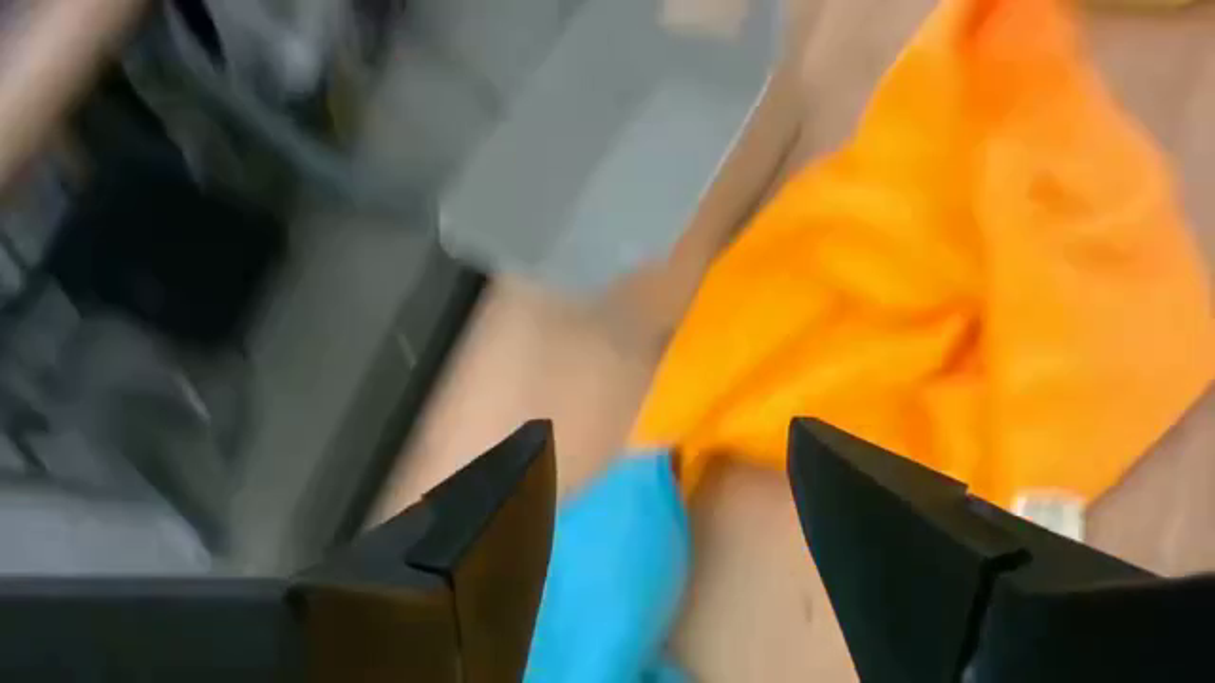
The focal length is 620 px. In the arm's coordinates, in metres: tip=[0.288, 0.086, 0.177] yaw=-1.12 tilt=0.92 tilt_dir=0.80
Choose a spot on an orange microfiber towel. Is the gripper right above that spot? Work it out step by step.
Orange microfiber towel: pixel (952, 304)
Going straight down, the gripper lands at: (822, 586)
Error right in the picture ~ 0.075 m
Error up in the picture ~ 0.106 m
Picture right, in the arm's axes = (cos(yaw), sin(yaw)) = (cos(-1.12), sin(-1.12)) = (0.436, -0.900)
Picture up, in the arm's axes = (-sin(yaw), cos(yaw)) = (0.900, 0.436)
Move = error right * picture right + error up * picture up = 0.075 * (0.436, -0.900) + 0.106 * (0.900, 0.436) = (0.128, -0.021) m
New position = tip + move = (0.288, 0.086) + (0.128, -0.021) = (0.416, 0.065) m
Length of the move = sqrt(0.128**2 + (-0.021)**2) = 0.130 m
Lined up (within 0.02 m)? 0.130 >= 0.02, so no
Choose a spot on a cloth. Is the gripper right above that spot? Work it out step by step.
Cloth: pixel (621, 537)
Going straight down, the gripper lands at: (822, 586)
Error right in the picture ~ -0.078 m
Error up in the picture ~ 0.020 m
Picture right, in the arm's axes = (cos(yaw), sin(yaw)) = (cos(-1.12), sin(-1.12)) = (0.436, -0.900)
Picture up, in the arm's axes = (-sin(yaw), cos(yaw)) = (0.900, 0.436)
Move = error right * picture right + error up * picture up = -0.078 * (0.436, -0.900) + 0.020 * (0.900, 0.436) = (-0.016, 0.079) m
New position = tip + move = (0.288, 0.086) + (-0.016, 0.079) = (0.272, 0.165) m
Length of the move = sqrt((-0.016)**2 + 0.079**2) = 0.081 m
Lined up (within 0.02 m)? 0.081 >= 0.02, so no
